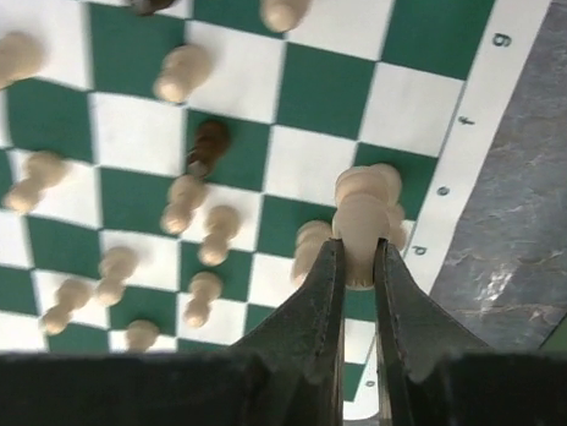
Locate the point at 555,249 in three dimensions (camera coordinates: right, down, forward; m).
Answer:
(0.138, 0.019, 0.251)

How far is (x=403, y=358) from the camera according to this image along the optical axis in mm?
70

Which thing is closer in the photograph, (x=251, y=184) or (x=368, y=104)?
(x=368, y=104)

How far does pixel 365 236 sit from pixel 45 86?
0.515 feet

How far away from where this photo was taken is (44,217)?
272mm

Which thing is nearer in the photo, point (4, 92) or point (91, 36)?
point (91, 36)

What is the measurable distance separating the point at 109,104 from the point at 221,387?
0.21 m

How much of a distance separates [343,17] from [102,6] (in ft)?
0.29

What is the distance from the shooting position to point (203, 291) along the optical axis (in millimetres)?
277

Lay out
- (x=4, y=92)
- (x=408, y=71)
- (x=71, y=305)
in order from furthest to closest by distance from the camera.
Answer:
1. (x=71, y=305)
2. (x=4, y=92)
3. (x=408, y=71)

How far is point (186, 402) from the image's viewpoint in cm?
3.4

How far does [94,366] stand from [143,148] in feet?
0.70

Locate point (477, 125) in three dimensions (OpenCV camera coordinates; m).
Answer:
(0.083, -0.037, 0.214)

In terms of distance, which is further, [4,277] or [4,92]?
[4,277]

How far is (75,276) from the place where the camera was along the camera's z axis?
29.4 cm

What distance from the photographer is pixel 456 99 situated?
0.21 meters

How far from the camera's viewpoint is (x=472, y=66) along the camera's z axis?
199 millimetres

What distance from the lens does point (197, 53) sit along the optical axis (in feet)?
0.68

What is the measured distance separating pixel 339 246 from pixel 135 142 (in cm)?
13.5

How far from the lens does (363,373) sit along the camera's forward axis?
321mm

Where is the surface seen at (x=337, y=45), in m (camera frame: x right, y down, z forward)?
(0.021, -0.065, 0.202)

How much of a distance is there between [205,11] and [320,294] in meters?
0.14

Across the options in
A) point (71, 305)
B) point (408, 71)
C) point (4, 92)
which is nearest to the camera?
point (408, 71)
